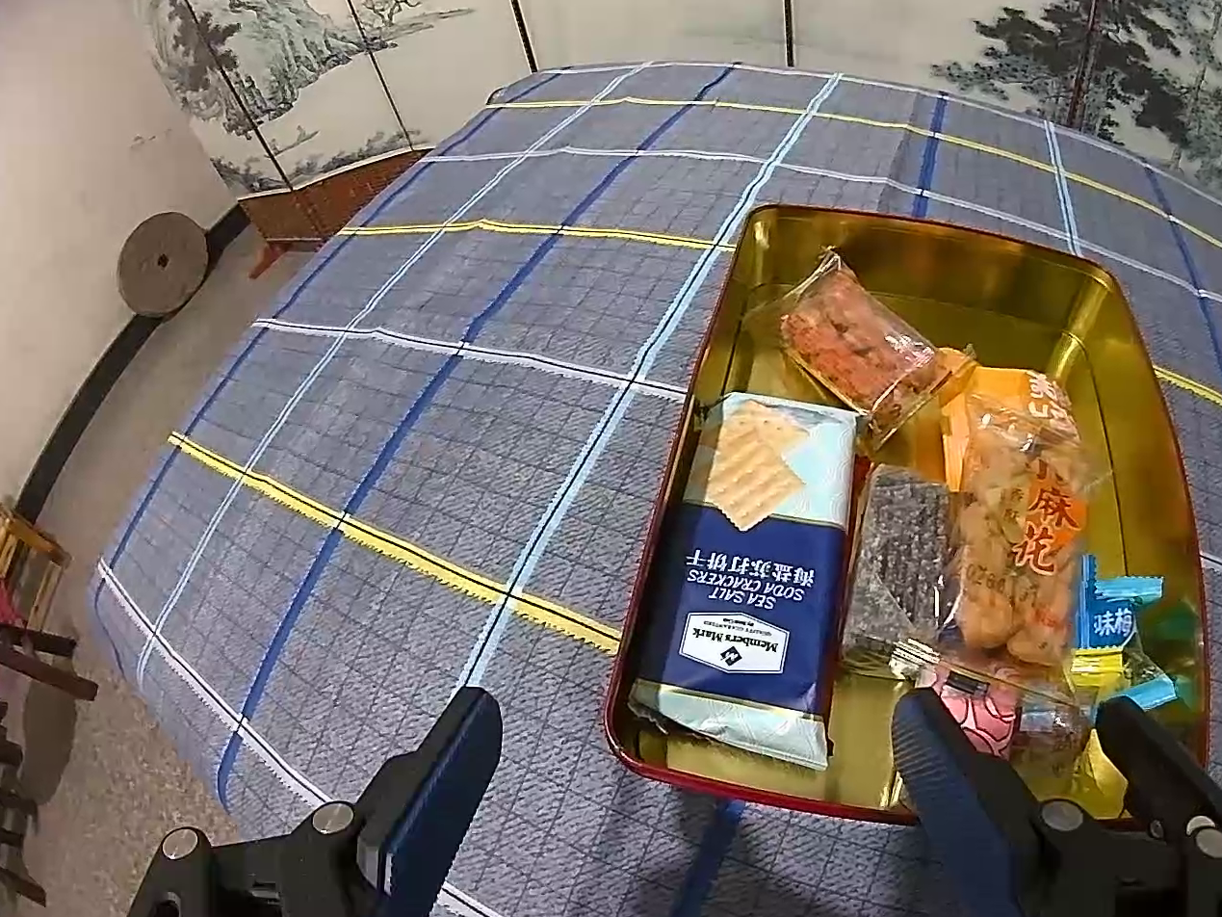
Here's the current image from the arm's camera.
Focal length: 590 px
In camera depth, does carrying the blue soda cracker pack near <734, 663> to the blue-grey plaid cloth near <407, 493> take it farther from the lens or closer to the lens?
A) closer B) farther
B)

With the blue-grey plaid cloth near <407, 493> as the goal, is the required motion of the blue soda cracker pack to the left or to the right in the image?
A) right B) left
B)

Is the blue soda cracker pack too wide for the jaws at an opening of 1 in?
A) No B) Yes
B)

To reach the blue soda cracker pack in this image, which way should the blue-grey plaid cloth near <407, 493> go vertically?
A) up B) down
B)

